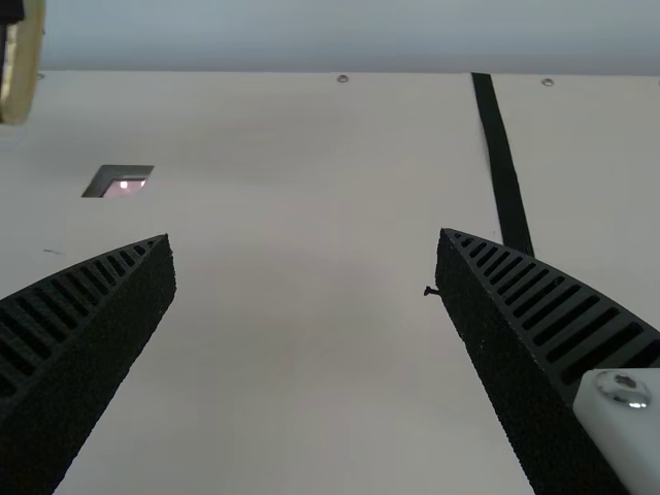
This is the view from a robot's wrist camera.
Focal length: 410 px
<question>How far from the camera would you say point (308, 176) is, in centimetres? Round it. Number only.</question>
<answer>42</answer>
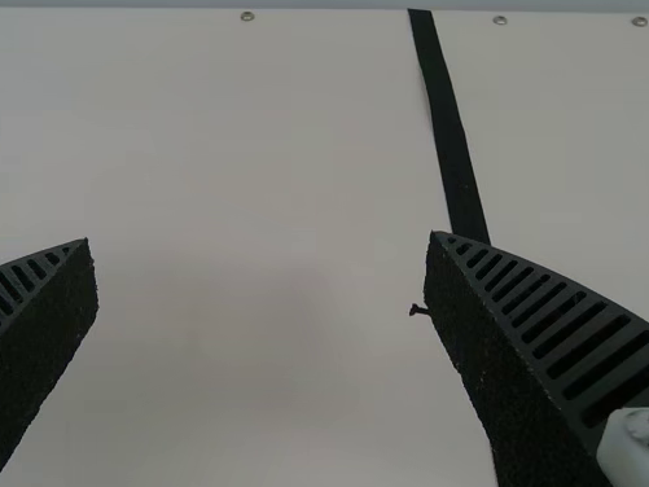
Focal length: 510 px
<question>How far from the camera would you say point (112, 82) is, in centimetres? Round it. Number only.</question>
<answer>44</answer>
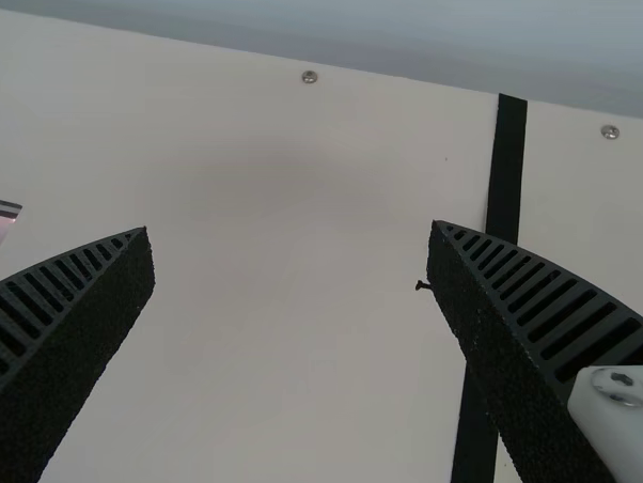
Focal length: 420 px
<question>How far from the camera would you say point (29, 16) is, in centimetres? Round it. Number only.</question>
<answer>41</answer>
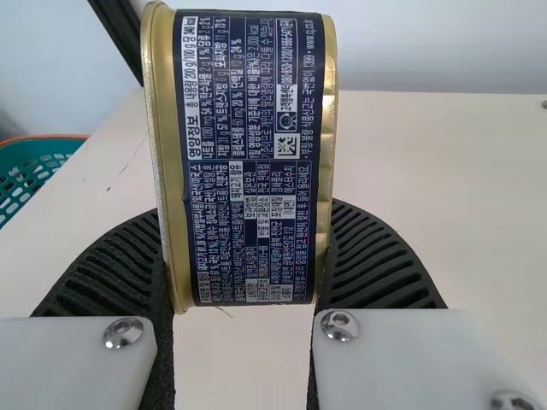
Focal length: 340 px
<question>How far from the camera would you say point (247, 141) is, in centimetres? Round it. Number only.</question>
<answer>8</answer>
